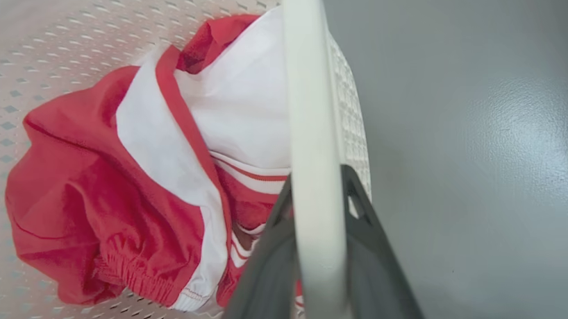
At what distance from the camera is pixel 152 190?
0.613 ft

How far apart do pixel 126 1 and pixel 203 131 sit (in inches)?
3.46

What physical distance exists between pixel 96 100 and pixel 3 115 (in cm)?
8.5

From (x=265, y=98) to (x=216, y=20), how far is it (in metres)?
0.056

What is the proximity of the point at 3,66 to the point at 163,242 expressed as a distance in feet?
0.513

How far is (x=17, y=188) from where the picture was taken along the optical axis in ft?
0.682

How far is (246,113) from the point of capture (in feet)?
0.581

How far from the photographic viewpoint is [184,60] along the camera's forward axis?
0.198 meters

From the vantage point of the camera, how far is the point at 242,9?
18.5cm

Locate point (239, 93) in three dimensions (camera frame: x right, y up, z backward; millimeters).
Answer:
(-22, 34, -178)

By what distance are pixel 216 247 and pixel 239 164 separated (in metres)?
0.046

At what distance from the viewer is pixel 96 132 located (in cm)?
19.2

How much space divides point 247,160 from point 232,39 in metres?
0.065

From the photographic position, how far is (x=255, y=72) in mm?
174

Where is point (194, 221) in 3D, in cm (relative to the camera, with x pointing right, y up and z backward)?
(-4.6, -3.3, -18.4)

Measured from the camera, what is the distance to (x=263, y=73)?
0.172 meters

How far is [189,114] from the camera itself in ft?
0.590

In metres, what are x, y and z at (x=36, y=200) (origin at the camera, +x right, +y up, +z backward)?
(-0.140, -0.023, -0.201)
